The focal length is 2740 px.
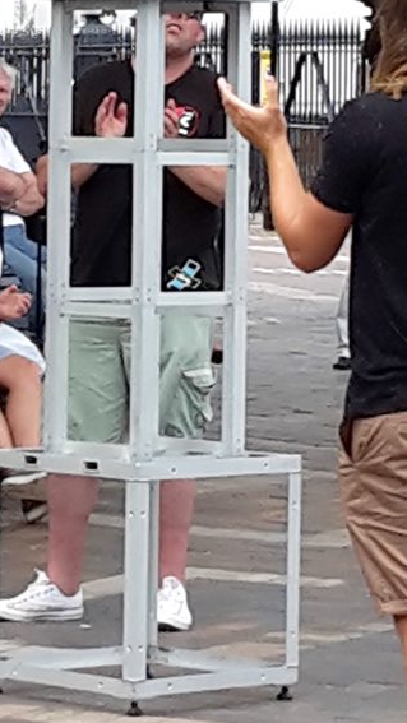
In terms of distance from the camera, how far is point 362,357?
17.6 ft

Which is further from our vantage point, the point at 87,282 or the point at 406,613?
the point at 87,282

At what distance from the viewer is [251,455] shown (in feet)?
23.6

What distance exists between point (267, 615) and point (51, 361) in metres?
1.47

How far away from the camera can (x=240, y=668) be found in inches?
274

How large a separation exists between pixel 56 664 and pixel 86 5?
1.69 m

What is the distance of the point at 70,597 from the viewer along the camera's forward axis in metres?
7.77

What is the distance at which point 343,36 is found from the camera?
32771mm

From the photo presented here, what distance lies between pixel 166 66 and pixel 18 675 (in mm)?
1677

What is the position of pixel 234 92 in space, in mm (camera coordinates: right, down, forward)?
(74, -648, 6595)

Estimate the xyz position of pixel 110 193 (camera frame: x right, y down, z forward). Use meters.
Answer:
(-0.25, -0.45, 7.40)

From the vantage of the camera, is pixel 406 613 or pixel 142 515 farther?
pixel 142 515

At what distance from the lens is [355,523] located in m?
5.38

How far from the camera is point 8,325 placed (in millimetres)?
10474

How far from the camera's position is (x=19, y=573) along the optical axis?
28.9 feet

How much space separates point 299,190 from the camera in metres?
5.40

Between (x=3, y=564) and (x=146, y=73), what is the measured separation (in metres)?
2.54

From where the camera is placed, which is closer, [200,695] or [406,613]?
[406,613]

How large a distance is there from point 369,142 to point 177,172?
2.14 meters

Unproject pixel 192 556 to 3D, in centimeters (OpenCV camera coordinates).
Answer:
(-4, 65, 913)

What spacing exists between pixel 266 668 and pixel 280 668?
38 millimetres
